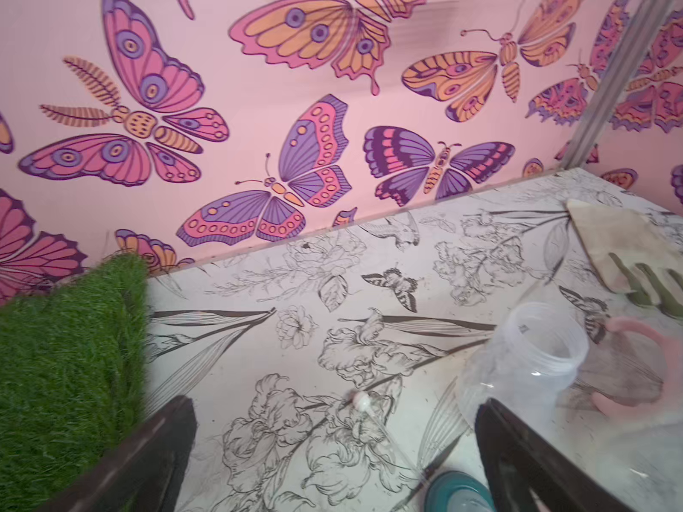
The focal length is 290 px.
**Question:** Depth reading at the surface at <619, 135>?
A) 644 mm
B) 1115 mm
**Answer:** A

**Question:** Checking: how far is the surface at <284, 40> from the surface at <559, 167>?
A) 740 mm
B) 420 mm
C) 2295 mm
D) 1303 mm
**Answer:** A

**Question:** What depth would a depth sensor at the camera report for the surface at <424, 233>?
A) 532 mm
B) 1565 mm
C) 1092 mm
D) 762 mm
**Answer:** A

**Question:** camera to the surface at <309, 215> distance pls
A) 769 mm
B) 537 mm
C) 375 mm
**Answer:** B

**Question:** What is the distance between the camera and the surface at <85, 282>?
A) 384 mm
B) 233 mm
C) 86 mm
D) 141 mm
**Answer:** A

**Question:** How far is the surface at <559, 167> from me, looking through this camera?
A) 1360 mm
B) 4522 mm
C) 2480 mm
D) 746 mm
**Answer:** D

